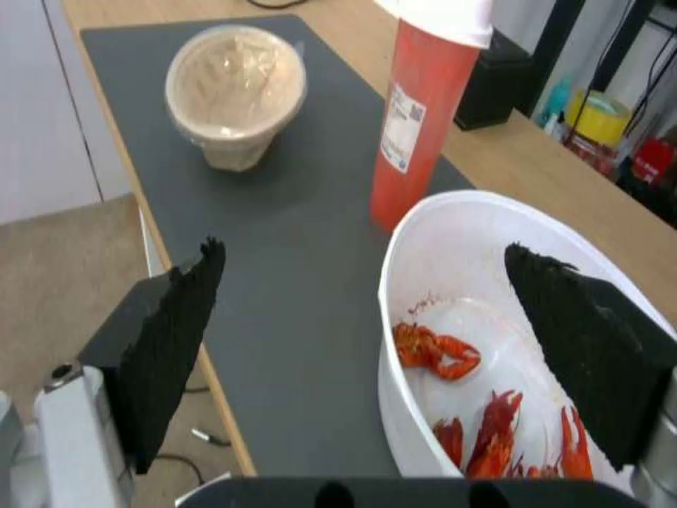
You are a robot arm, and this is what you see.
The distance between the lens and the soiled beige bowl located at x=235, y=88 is forty-six centimetres.
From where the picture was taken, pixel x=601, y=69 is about one hundred nine centimetres away.
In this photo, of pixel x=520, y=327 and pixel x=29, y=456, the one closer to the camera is pixel x=29, y=456.
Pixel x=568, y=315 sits nine centimetres from the camera.
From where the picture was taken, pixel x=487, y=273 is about thirty-four centimetres away.
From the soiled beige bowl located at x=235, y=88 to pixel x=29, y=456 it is forty-five centimetres.
